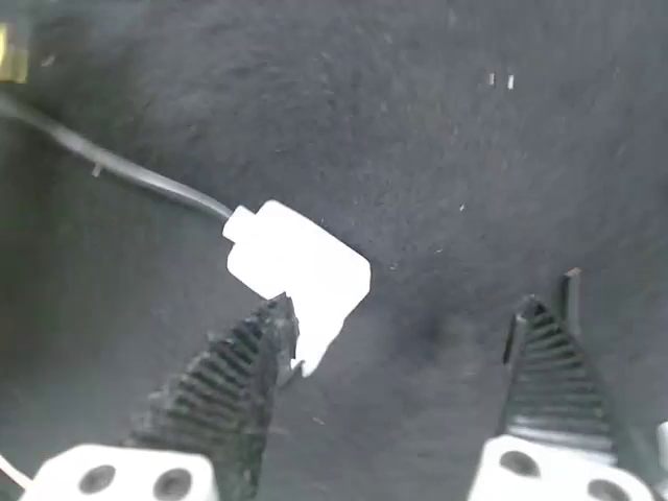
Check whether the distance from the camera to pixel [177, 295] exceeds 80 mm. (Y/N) Y
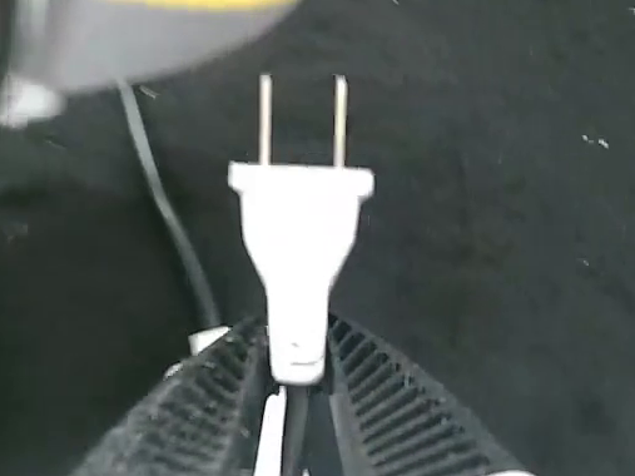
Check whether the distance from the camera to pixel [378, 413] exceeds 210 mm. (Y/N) N
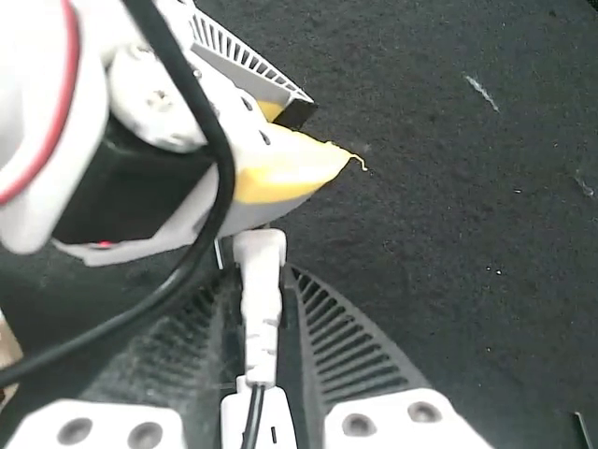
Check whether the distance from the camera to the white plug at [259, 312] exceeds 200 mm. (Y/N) N
